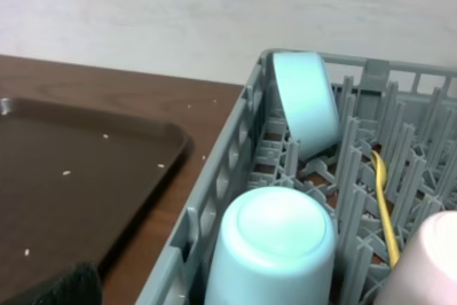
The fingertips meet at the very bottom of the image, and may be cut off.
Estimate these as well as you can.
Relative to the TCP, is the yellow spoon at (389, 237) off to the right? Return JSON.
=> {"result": true}
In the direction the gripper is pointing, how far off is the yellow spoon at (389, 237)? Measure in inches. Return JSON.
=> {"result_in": 7.3}
